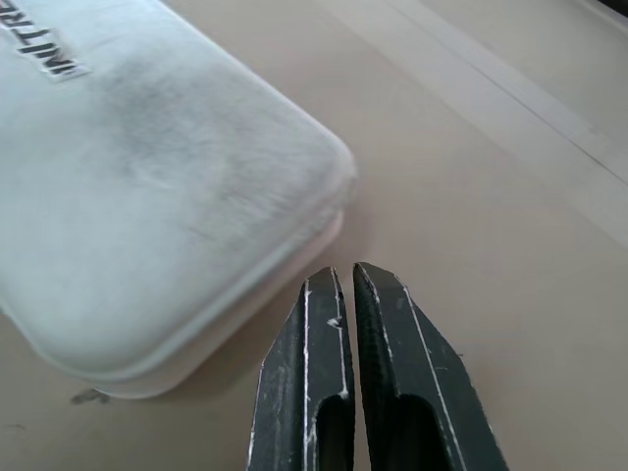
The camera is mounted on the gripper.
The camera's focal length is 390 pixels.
Depth reading at pixel x=148, y=276?
Answer: Around 3.4 inches
At what distance from the camera does pixel x=306, y=174 appear?
Answer: Around 4.1 inches
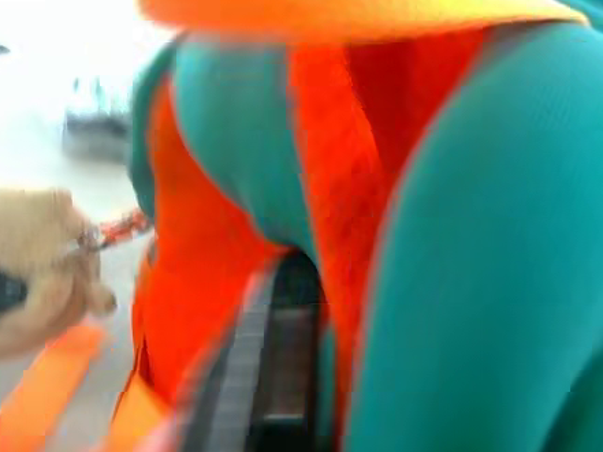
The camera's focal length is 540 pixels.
Depth reading at pixel x=60, y=295?
Answer: Around 9.5 inches
At what distance from the camera does pixel x=305, y=197 appear?
Answer: Around 2.7 inches
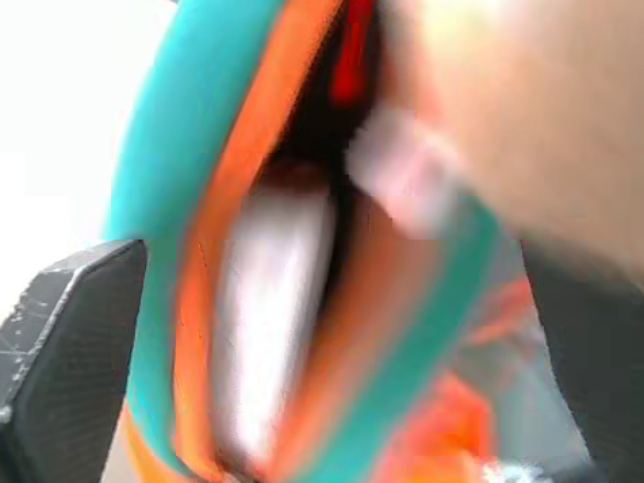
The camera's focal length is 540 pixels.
Depth reading at pixel x=563, y=337?
Answer: Around 3.4 inches
At what distance from the camera does pixel x=126, y=284 appear?
Answer: Around 3.3 inches
